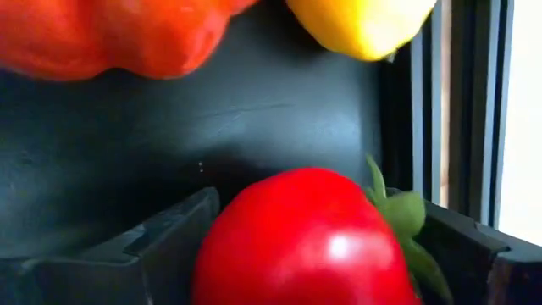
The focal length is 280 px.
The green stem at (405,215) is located 39 mm from the end effector's fingertips.
